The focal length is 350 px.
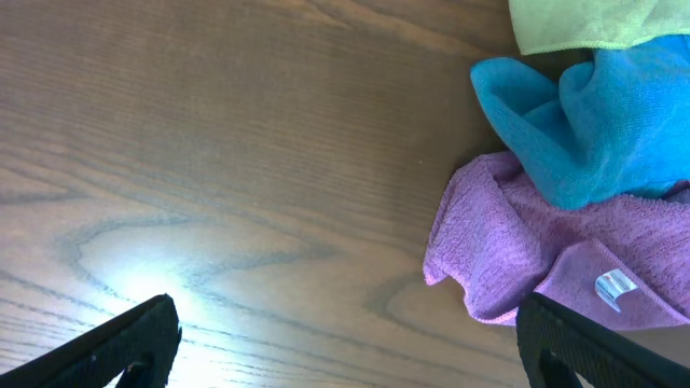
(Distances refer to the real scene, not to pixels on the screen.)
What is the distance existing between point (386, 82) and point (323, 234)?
0.442 feet

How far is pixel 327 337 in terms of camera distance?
10.75 inches

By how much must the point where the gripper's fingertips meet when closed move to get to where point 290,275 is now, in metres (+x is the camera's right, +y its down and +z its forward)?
(-0.040, 0.030, 0.178)

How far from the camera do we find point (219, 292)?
26.7cm

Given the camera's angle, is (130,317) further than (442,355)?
No

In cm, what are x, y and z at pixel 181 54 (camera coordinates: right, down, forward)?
(-12.6, -10.9, 27.4)

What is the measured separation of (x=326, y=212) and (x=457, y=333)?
0.14 m

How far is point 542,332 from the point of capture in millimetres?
80

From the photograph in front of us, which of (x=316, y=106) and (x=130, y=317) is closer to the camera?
(x=130, y=317)

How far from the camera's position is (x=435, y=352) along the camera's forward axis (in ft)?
0.92

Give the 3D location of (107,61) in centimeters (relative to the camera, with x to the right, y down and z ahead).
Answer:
(-18.1, -10.1, 26.8)

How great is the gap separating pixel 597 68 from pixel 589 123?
0.160 feet

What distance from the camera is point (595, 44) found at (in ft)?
0.86

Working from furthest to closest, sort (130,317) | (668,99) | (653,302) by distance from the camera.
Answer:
1. (653,302)
2. (668,99)
3. (130,317)

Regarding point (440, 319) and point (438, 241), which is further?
point (440, 319)

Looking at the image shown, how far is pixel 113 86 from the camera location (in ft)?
0.88

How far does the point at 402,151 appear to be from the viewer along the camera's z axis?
11.30 inches

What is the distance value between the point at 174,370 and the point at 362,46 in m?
0.29

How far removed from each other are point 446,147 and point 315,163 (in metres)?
0.11

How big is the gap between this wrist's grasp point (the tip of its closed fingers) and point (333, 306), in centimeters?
18.8

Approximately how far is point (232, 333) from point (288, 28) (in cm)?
24.5

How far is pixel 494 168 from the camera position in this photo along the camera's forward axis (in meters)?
0.27

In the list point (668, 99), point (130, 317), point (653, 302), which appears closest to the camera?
point (130, 317)

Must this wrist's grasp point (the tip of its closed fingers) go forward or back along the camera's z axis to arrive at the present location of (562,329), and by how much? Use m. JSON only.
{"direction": "back", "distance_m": 0.020}

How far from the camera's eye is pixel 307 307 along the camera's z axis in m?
0.27

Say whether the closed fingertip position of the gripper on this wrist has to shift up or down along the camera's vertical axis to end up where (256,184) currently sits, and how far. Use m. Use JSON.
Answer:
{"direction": "up", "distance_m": 0.041}

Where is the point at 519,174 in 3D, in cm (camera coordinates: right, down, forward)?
(14.0, -1.4, 27.5)
